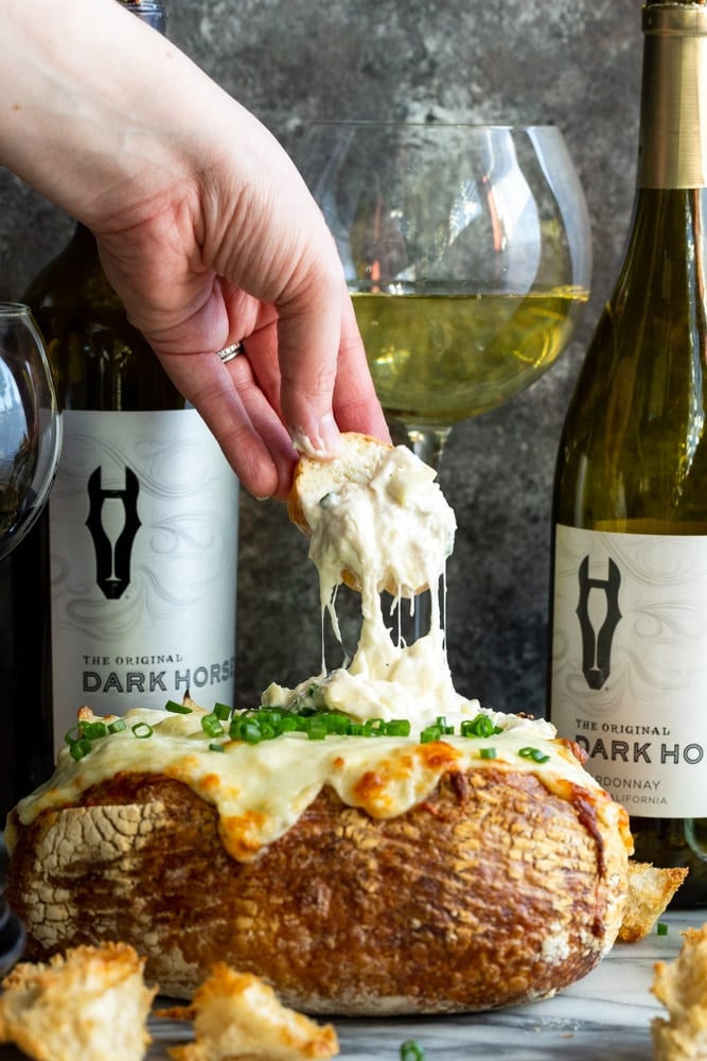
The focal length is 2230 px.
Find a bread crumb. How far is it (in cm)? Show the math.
Pixel: (647, 898)
Edge pixels: (624, 942), (663, 869)
Span in the image = √((663 − 624)² + (942 − 869)²) = 83 px
Real span ≈ 2.6 cm
Distance from the camera = focal length × real span ÷ span in the image = 2230 × 2.6 ÷ 83 = 69.9 cm
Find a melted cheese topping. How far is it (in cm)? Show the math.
Pixel: (365, 689)
Edge pixels: (9, 837), (441, 629)
Span in the image = √((441 − 9)² + (837 − 629)²) = 479 px
Real span ≈ 14.7 cm
Distance from the camera = focal length × real span ÷ span in the image = 2230 × 14.7 ÷ 479 = 68.4 cm
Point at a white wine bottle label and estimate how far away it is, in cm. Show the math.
Pixel: (141, 564)
Edge pixels: (135, 705), (147, 415)
Span in the image = √((147 − 135)² + (705 − 415)²) = 290 px
Real span ≈ 10.4 cm
Distance from the camera = focal length × real span ÷ span in the image = 2230 × 10.4 ÷ 290 = 80.0 cm
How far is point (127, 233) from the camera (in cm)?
71.0
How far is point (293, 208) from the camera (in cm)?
69.9
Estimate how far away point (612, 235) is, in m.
0.916
